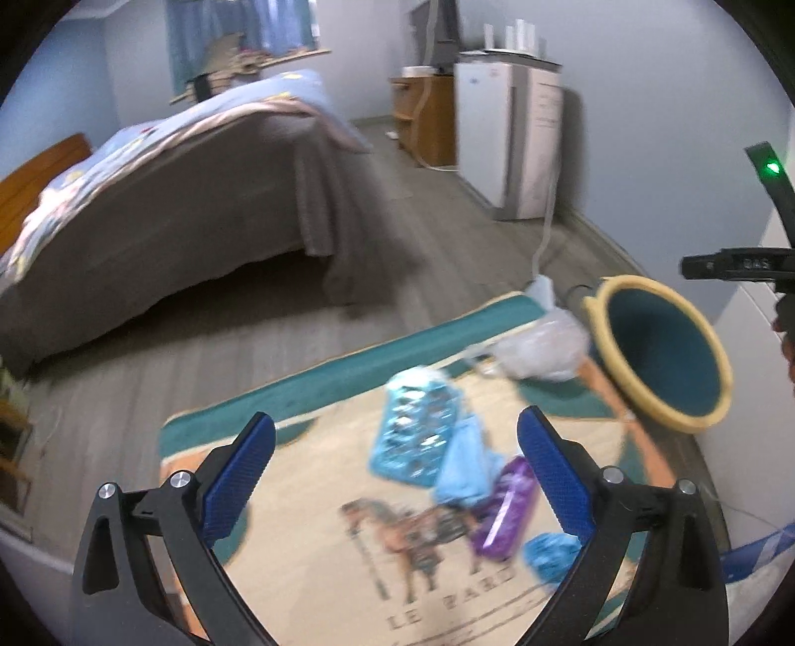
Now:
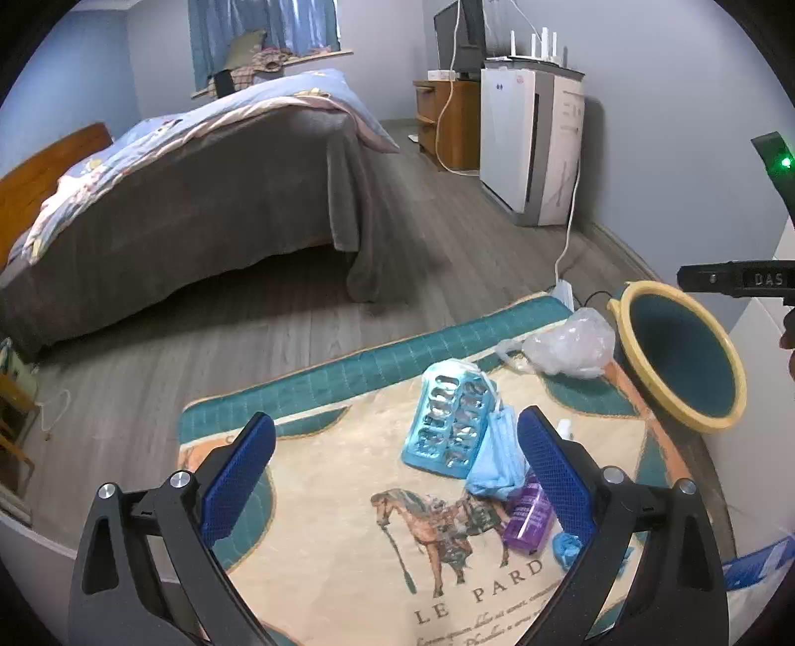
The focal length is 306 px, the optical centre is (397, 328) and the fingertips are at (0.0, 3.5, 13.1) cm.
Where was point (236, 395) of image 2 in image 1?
[212, 408]
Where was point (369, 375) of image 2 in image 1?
[338, 385]
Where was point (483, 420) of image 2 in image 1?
[450, 429]
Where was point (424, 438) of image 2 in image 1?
[390, 448]
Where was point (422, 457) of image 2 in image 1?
[389, 467]
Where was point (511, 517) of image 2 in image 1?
[479, 526]
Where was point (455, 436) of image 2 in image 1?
[422, 445]
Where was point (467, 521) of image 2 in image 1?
[435, 529]
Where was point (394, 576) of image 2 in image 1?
[367, 583]
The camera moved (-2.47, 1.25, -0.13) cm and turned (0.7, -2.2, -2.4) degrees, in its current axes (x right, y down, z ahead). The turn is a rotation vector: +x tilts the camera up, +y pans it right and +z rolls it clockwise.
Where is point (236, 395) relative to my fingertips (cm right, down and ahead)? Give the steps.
Match in image 1: (212, 408)
Lens distortion: too large to triangulate
Estimated depth ≈ 30.5 cm
Right of the camera ≈ -18.2 cm
Down from the camera ≈ 7.6 cm
Offset = (right, down, depth) - fingertips = (-18.2, 7.6, 30.5) - (0.0, 3.5, 13.1) = (-18.2, 4.1, 17.4) cm
Between the fingers? no
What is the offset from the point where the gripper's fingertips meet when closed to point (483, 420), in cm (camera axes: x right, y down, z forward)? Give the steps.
Match in image 1: (450, 429)
Lens distortion: too large to triangulate
Estimated depth ≈ 25.9 cm
Right of the camera ≈ 7.8 cm
Down from the camera ≈ 8.3 cm
Offset = (right, down, depth) - fingertips = (7.8, 8.3, 25.9) - (0.0, 3.5, 13.1) = (7.8, 4.8, 12.8) cm
Between the fingers? no
